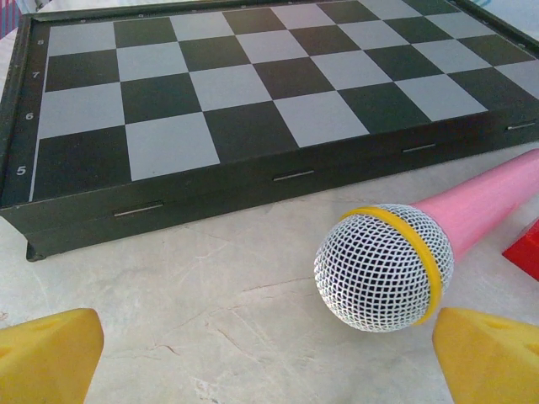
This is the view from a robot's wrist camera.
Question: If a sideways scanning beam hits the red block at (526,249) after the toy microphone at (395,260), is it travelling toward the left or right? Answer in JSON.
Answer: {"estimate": "right"}

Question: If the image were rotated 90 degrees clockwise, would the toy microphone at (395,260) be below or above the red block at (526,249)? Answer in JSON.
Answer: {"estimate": "above"}

